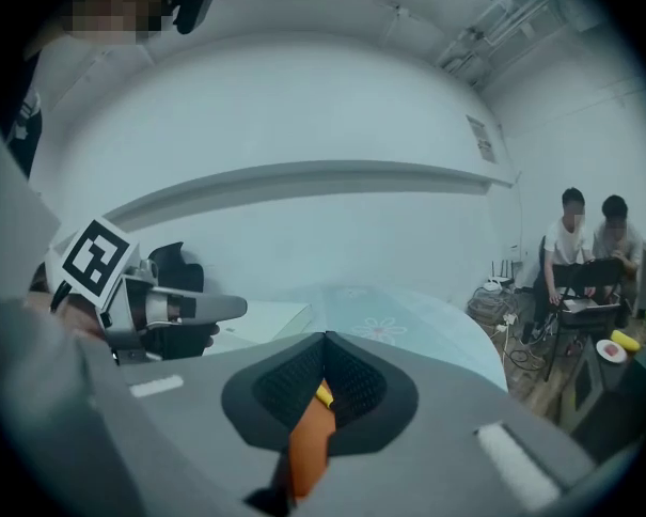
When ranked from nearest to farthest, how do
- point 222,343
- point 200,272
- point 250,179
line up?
point 222,343 < point 200,272 < point 250,179

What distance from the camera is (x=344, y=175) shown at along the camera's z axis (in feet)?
3.278

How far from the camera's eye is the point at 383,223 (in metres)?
1.056

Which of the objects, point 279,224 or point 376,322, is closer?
point 376,322

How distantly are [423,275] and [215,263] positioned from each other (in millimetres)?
1472

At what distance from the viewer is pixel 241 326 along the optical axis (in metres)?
0.447

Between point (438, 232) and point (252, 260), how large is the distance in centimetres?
140.0

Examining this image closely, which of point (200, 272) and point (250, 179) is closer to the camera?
point (200, 272)

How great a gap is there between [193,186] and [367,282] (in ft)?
4.142

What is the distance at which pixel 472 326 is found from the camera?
0.324 m

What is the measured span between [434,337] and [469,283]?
4.737ft

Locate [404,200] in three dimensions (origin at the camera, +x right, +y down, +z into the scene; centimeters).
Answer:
(60.0, -43.2, 107.7)

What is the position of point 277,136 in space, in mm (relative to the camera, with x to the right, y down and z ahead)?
(-263, -689, 765)

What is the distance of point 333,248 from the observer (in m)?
1.007

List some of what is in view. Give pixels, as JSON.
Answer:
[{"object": "yellow handle", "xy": [324, 394]}, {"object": "box", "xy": [308, 441]}]

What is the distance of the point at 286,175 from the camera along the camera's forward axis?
36.96 inches

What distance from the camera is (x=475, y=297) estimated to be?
1233mm

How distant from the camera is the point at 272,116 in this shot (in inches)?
29.51
